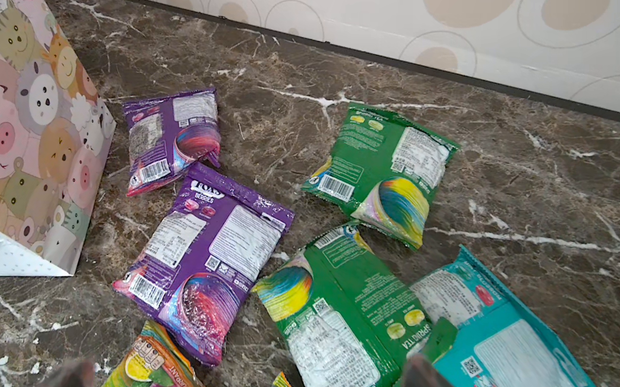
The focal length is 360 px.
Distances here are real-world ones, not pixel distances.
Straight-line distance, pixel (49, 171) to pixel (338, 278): 0.303 m.
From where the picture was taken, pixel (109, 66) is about 0.514 m away.
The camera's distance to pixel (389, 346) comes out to 0.317 m.
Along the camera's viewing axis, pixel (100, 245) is 0.384 m out.
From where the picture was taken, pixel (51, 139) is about 0.321 m away.
